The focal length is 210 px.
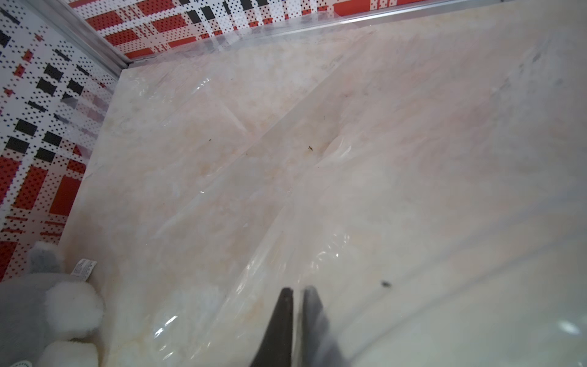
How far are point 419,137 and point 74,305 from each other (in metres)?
0.48

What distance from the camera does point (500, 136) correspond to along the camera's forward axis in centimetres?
25.2

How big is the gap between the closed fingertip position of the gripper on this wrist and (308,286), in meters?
0.16

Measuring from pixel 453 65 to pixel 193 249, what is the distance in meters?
0.44

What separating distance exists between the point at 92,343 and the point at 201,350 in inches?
5.83

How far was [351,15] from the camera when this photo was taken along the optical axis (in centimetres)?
37.8

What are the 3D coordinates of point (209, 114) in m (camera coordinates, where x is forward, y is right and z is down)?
(0.356, -0.149, -0.108)

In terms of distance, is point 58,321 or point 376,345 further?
point 58,321

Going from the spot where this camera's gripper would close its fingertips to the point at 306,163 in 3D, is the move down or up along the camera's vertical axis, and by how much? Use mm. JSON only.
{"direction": "up", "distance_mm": 75}

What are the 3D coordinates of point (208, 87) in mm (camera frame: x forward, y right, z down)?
(377, -160, -160)

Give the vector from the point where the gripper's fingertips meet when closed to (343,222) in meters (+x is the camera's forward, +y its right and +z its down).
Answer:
(0.161, 0.059, -0.003)

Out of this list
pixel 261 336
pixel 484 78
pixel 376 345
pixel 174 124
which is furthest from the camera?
pixel 174 124

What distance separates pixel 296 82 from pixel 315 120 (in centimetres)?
7.8

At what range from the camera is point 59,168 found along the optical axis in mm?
380

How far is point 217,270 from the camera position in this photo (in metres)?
0.27

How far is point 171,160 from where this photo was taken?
0.34 metres

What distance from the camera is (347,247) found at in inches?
9.71

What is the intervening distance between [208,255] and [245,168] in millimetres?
122

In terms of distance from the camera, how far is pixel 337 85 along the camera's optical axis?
0.32 meters

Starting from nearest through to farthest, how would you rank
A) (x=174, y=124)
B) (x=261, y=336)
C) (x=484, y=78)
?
(x=261, y=336) < (x=484, y=78) < (x=174, y=124)

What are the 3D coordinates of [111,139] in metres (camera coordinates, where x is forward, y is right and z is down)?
(0.384, -0.347, -0.074)

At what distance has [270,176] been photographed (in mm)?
296

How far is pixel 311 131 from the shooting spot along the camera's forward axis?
306 mm

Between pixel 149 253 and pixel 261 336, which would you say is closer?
pixel 261 336

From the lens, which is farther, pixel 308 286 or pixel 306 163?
pixel 306 163

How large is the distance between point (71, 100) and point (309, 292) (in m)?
0.55

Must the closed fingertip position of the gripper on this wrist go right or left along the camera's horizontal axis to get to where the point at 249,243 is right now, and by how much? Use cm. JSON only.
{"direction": "left", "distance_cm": 6.2}
